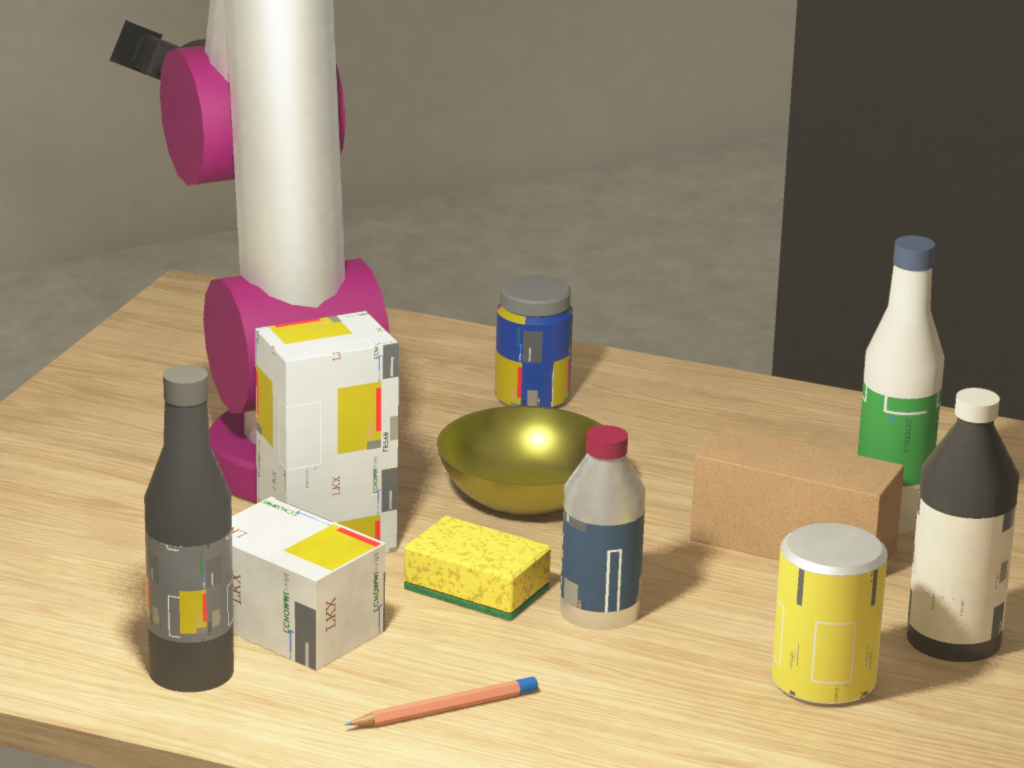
Q1. I need the actual distance from the bottle near (964, 537) to the box near (305, 583), not the on-screen one. Reply in plain English.
A1. Best guess: 0.47 m.

Q2. Estimate the camera's range to the bottle near (964, 537). Reply in plain English.
A2. 2.16 m or so.

Q3. Width across the box near (305, 583), please. Reply in plain English.
A3. My estimate is 0.11 m.

Q4. How much does the bottle near (964, 537) measure along its longest side? Reply in plain English.
A4. I'd say 0.20 m.

Q5. What distance is the box near (305, 583) from the camera at? Reply in plain English.
A5. 2.15 m.

Q6. Is the bottle near (964, 537) more than 0.17 m in width?
A6. Nope

